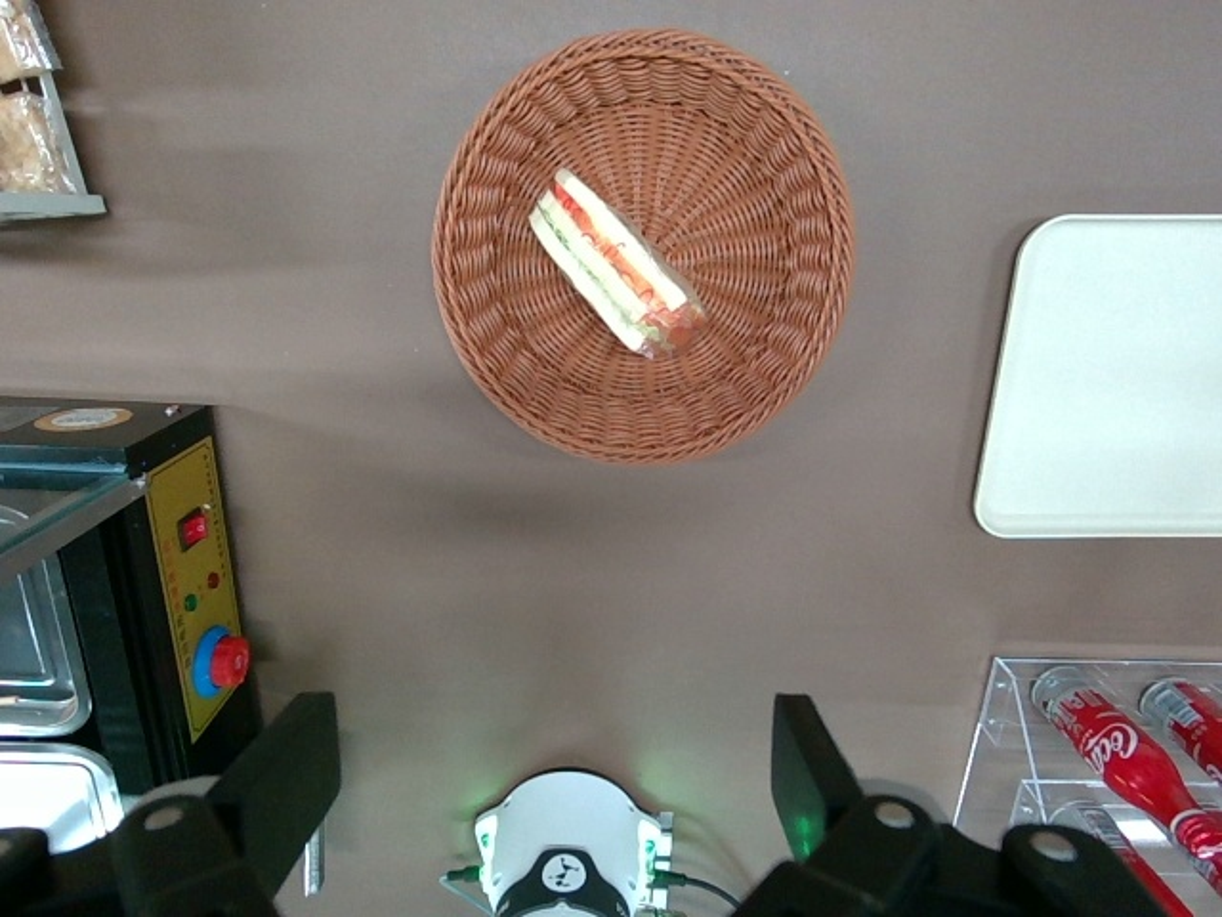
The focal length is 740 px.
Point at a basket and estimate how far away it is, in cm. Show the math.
Pixel: (680, 132)
Endpoints: (434, 246), (852, 246)
Span in the image = 852 - 434 = 418 px
Real span ≈ 28.9 cm
Distance from the camera = focal length × real span / span in the image = 740 × 28.9 / 418 = 51.2 cm
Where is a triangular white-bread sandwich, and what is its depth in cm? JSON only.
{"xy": [646, 304], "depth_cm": 45.9}
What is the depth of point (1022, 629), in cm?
68.1
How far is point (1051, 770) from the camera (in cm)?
73.1
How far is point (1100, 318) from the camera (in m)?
0.58
